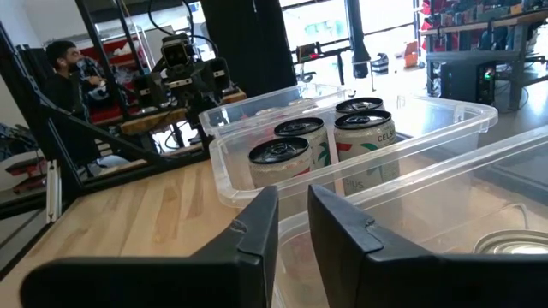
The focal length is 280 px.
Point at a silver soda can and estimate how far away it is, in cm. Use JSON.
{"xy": [280, 157], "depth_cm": 22.3}
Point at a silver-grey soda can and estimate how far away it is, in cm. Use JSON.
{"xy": [364, 128], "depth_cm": 25.4}
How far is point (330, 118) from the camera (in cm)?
41.2
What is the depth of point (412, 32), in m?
3.63
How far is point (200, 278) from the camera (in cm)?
3.5
